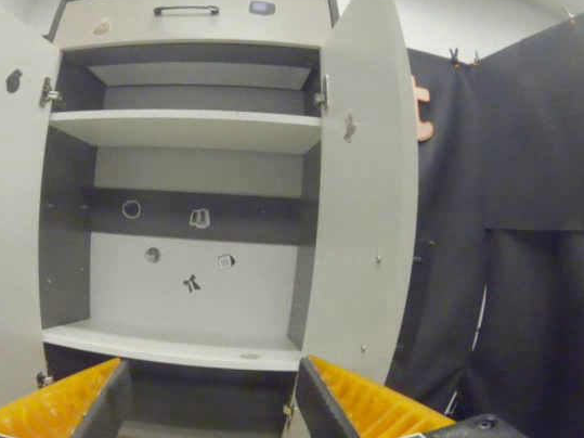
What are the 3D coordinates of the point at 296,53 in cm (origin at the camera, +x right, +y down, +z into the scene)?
(2.4, -32.9, 55.5)

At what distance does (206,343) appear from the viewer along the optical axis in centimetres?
63.3

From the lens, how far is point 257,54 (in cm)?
56.8

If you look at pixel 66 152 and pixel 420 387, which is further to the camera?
pixel 420 387

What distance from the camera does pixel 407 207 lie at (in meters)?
0.289

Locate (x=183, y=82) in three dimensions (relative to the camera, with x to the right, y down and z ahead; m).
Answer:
(-0.235, -0.363, 0.723)

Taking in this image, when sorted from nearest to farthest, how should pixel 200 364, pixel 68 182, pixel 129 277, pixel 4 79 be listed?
pixel 4 79 → pixel 200 364 → pixel 68 182 → pixel 129 277

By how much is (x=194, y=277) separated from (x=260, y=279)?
5.90 inches

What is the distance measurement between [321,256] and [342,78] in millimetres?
290

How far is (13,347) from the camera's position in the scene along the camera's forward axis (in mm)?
366

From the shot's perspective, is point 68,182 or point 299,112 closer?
point 68,182

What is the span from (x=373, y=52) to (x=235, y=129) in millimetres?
301

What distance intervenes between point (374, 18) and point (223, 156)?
1.691 feet

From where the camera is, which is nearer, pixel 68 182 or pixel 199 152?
pixel 68 182

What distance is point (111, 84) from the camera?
683 mm

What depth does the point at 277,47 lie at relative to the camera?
532 mm

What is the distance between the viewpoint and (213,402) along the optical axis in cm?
63.1

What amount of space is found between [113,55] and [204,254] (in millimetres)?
514

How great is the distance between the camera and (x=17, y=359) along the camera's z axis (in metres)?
0.374

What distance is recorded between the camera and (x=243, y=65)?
2.046 ft

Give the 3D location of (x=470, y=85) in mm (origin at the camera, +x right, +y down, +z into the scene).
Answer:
(746, -588, 1162)

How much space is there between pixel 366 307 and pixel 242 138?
0.440m

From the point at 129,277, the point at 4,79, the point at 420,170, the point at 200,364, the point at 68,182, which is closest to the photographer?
the point at 4,79
